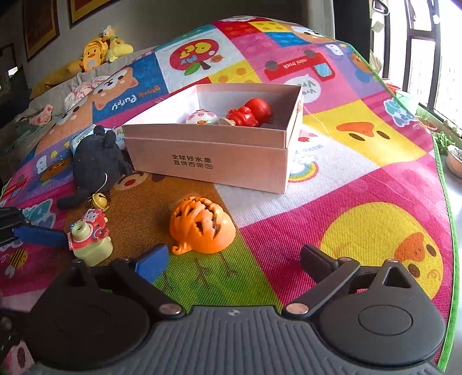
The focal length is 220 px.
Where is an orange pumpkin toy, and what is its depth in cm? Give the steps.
Pixel: (201, 226)
Opposite edges: (201, 197), (203, 253)
Span in the image = sqrt((203 - 201)^2 + (253 - 197)^2) = 56 px
Physical span: about 4.4 cm
Depth = focal length * physical span / span in the image = 220 * 4.4 / 56 = 17.3 cm
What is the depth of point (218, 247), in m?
0.163
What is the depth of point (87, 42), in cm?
108.0
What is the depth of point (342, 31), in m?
0.710
